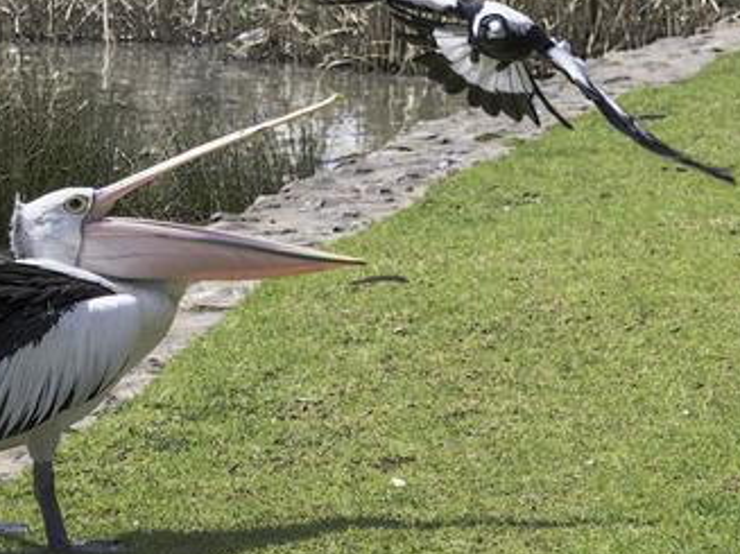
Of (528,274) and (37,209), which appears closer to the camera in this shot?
(37,209)

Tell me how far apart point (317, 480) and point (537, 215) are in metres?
3.35

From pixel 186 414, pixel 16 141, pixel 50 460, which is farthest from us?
pixel 16 141

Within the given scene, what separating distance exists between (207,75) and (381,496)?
9.79 meters

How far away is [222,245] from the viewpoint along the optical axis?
565cm

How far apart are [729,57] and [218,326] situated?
19.3 ft

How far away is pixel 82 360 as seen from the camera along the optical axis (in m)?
5.48

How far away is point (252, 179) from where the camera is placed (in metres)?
11.4

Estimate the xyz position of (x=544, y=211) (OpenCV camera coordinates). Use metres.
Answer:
(0.69, -0.26, 9.58)

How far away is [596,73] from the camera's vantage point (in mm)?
12799

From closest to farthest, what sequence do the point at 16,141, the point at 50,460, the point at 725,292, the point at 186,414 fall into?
the point at 50,460, the point at 186,414, the point at 725,292, the point at 16,141

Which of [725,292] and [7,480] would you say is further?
[725,292]

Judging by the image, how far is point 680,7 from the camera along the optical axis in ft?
50.3

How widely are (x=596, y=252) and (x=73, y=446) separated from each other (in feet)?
9.09

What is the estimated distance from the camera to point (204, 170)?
11271 millimetres

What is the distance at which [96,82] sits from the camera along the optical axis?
1510cm

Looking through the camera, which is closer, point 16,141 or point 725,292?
point 725,292

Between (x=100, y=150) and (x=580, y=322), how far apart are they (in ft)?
13.0

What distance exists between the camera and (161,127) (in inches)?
541

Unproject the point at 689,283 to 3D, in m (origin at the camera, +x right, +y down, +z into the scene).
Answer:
(1.09, 0.02, 8.34)

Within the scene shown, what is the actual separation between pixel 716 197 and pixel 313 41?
6.47m

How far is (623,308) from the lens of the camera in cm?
801

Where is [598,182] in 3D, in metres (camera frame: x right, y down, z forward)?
(0.95, -0.40, 10.11)
